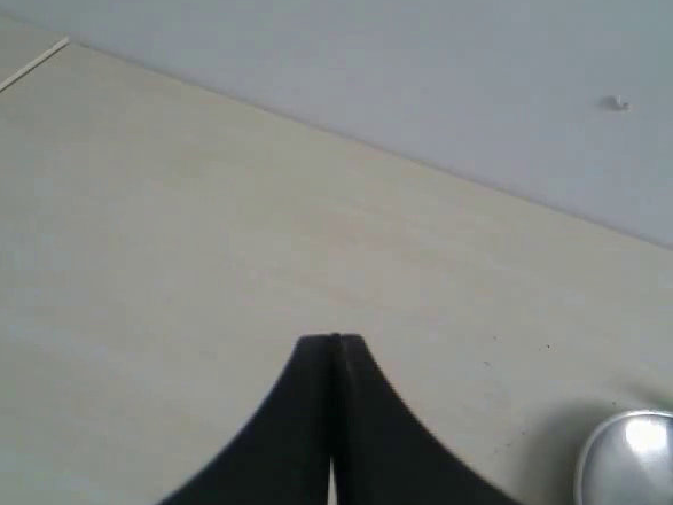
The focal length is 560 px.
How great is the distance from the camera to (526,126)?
517mm

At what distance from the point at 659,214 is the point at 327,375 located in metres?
0.556

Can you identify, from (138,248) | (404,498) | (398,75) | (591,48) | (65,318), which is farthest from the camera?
(398,75)

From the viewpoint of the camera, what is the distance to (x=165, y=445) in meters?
0.308

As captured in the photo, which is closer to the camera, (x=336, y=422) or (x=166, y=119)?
(x=336, y=422)

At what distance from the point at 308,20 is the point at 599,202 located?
12.94 inches

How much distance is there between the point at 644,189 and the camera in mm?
539

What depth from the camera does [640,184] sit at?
1.759ft

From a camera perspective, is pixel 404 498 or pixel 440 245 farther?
pixel 440 245

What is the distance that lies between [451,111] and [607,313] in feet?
0.722

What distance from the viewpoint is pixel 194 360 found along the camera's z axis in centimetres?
34.6

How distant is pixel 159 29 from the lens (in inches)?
20.51

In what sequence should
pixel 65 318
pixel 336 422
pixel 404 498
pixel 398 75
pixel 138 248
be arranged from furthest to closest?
pixel 398 75
pixel 138 248
pixel 65 318
pixel 336 422
pixel 404 498

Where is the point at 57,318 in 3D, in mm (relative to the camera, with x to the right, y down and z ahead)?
(-167, 39, 341)

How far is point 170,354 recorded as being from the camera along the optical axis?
34.5cm

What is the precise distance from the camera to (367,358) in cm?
10.5

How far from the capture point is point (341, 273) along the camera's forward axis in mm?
432

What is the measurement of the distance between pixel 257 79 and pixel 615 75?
0.314m

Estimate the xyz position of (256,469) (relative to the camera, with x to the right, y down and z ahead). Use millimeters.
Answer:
(-10, 27, 71)

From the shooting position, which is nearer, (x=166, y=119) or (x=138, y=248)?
(x=138, y=248)

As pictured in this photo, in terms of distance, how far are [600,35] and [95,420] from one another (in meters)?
0.447

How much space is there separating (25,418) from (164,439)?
7.1 cm

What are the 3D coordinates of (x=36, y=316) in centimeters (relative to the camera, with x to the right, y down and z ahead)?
(-17.9, 3.8, 33.8)
